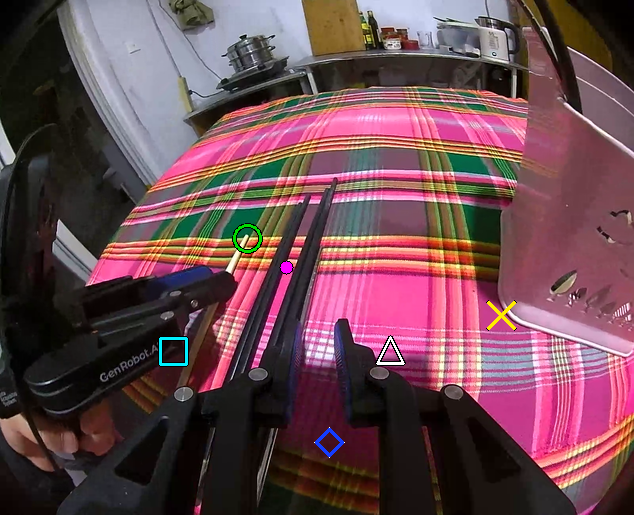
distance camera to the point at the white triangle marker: 11.3 cm
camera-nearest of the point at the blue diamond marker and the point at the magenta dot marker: The point at the blue diamond marker
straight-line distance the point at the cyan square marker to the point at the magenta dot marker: 9.3 cm
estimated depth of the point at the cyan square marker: 8.9 cm
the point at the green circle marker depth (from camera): 19.3 cm
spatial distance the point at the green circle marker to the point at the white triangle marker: 13.8 cm
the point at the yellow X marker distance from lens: 10.4 cm
